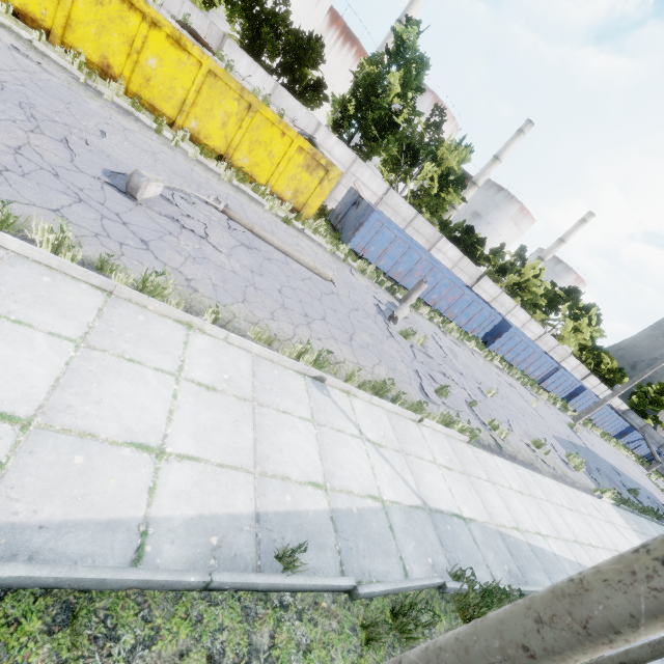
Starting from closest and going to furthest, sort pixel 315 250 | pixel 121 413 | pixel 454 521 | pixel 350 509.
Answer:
pixel 121 413, pixel 350 509, pixel 454 521, pixel 315 250

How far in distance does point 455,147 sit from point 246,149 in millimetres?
17914

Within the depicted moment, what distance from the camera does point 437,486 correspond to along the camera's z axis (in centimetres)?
582

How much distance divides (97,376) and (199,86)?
12.0 m

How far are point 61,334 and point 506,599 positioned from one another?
6.19 meters

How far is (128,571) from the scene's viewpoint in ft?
7.27

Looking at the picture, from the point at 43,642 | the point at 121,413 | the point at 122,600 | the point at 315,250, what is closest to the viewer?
the point at 43,642

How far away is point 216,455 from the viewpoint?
344 centimetres

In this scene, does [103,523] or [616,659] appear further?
[616,659]

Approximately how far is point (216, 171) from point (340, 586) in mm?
12214

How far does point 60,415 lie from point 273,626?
2.45m

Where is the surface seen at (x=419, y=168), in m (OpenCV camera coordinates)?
(6.83, -12.74, 25.88)

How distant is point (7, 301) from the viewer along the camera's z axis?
3207mm

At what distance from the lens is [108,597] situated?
2174 millimetres

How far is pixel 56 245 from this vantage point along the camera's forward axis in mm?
3896

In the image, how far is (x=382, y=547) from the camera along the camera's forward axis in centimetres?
399

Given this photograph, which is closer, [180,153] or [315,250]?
[180,153]

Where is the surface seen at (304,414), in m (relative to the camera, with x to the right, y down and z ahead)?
(-0.40, 1.21, 4.88)

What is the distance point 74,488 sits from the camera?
8.13 feet

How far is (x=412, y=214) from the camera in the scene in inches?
910

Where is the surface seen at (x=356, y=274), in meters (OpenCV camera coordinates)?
(1.00, -2.37, 13.66)

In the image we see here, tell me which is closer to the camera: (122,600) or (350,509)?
(122,600)

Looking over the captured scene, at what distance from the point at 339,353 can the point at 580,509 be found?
31.0 ft
